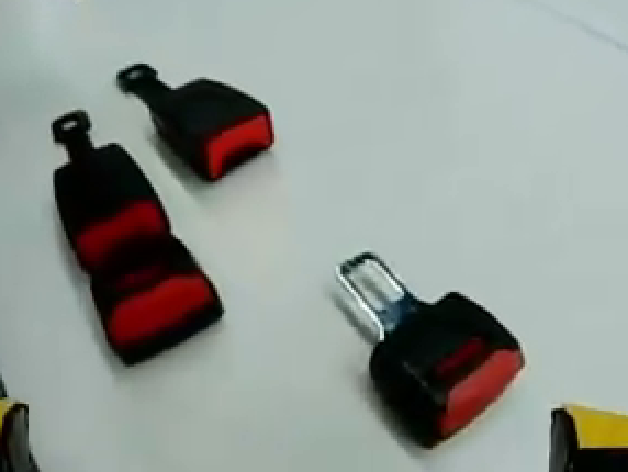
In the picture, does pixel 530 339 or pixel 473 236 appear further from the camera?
pixel 473 236

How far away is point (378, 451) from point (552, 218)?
163 mm

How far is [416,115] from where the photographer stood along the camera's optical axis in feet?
0.991

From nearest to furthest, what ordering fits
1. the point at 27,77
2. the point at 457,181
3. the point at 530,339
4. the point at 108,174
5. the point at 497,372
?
the point at 497,372
the point at 530,339
the point at 108,174
the point at 457,181
the point at 27,77

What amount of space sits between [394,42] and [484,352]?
28.3 cm

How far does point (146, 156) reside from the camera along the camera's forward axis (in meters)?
0.279

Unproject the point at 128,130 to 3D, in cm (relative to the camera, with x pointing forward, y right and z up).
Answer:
(29.7, -12.8, 7.1)

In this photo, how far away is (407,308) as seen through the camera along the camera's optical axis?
197mm

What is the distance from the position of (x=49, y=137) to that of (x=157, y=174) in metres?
0.107

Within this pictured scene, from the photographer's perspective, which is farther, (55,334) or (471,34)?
(471,34)

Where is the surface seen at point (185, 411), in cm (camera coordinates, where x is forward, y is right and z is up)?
(18.2, -5.2, -7.6)

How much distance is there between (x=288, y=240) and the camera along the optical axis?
0.785ft

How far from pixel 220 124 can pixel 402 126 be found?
11.9 cm

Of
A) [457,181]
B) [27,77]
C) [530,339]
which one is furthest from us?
[27,77]

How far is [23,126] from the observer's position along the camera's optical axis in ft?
1.005

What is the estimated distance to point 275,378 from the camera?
193mm

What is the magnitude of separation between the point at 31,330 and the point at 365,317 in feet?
0.543

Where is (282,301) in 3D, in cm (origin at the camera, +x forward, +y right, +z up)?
(21.6, -1.5, -3.1)

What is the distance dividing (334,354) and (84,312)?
12.3cm

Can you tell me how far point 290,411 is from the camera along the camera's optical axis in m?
0.184

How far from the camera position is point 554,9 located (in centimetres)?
42.7

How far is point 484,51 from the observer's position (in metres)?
0.360

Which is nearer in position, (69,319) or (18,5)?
(69,319)
